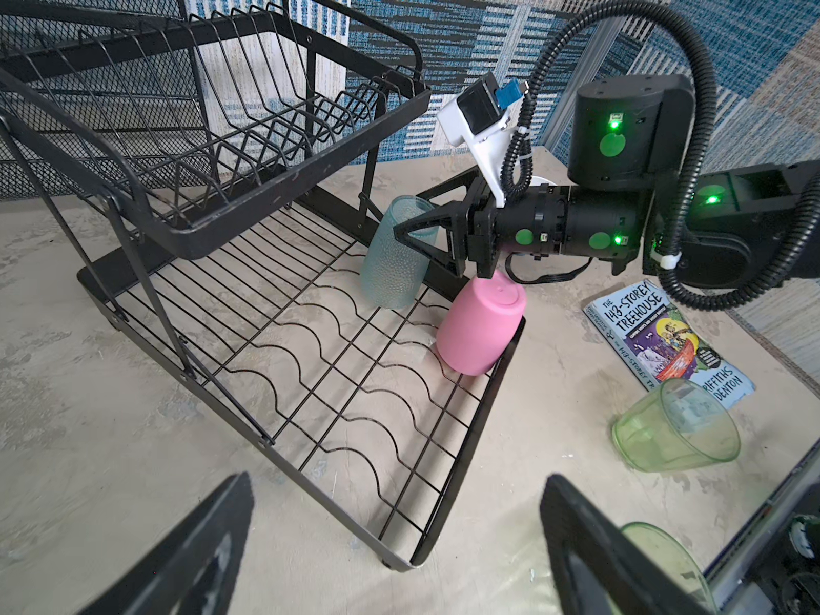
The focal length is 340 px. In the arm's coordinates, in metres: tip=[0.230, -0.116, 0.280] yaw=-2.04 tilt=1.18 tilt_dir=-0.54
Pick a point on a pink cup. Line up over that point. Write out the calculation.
Pink cup: pixel (477, 329)
Where the gripper would land: (339, 574)
Gap right in the image ~ 0.115 m
Gap up in the image ~ 0.186 m
Image right, in the arm's axes = (cos(yaw), sin(yaw)) = (cos(-2.04), sin(-2.04)) = (-0.452, -0.892)
Image up, in the arm's axes = (-sin(yaw), cos(yaw)) = (0.892, -0.452)
Move = gap right * image right + gap up * image up = 0.115 * (-0.452, -0.892) + 0.186 * (0.892, -0.452) = (0.114, -0.187) m
Goal = tip + move = (0.230, -0.116) + (0.114, -0.187) = (0.344, -0.303) m
Length of the move = sqrt(0.114**2 + (-0.187)**2) = 0.219 m
Lined up before moving (within 0.02 m)? 0.219 >= 0.02, so no
